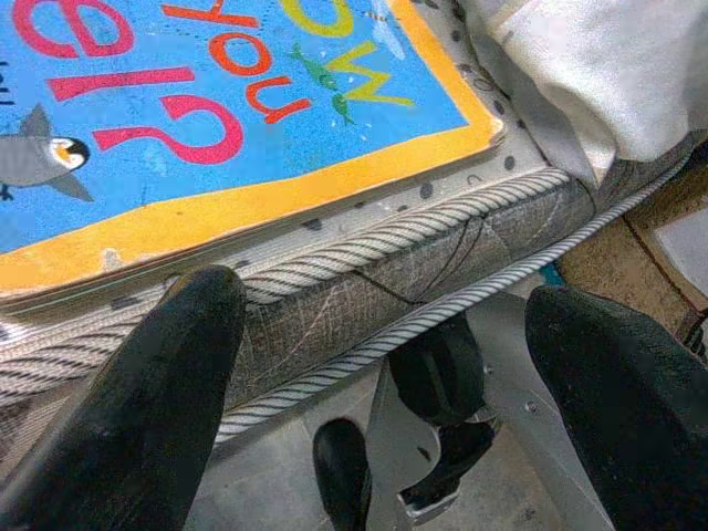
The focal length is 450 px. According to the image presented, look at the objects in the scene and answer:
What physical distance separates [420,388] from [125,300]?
0.783 feet

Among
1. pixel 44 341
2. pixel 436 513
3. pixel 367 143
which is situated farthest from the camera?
pixel 436 513

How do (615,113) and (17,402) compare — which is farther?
(615,113)

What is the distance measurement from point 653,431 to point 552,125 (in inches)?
6.18

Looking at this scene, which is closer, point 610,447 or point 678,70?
point 610,447

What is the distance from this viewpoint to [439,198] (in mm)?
168

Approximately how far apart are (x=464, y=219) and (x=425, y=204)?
0.057ft

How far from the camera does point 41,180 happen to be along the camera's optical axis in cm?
10.5

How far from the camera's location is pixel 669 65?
164mm

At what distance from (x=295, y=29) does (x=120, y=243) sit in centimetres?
10.0

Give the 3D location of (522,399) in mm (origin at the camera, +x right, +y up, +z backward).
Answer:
(92, -75, -249)

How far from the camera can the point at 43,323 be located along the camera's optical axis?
97 mm

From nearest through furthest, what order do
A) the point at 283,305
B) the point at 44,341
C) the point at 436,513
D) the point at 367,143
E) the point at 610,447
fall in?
1. the point at 610,447
2. the point at 44,341
3. the point at 283,305
4. the point at 367,143
5. the point at 436,513

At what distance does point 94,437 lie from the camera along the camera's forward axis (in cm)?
5.4

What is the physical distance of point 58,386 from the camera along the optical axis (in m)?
0.10

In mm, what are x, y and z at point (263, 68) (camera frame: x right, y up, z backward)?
(-30, 63, -146)

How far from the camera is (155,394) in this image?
61mm

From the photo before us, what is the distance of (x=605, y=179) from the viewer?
22.0 cm

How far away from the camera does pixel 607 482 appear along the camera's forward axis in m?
0.07

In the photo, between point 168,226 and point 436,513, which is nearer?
point 168,226

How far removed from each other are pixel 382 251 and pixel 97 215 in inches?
3.13

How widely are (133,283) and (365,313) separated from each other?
0.07 meters

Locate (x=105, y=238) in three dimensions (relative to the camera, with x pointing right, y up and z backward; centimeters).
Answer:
(-5.9, 0.6, -10.5)
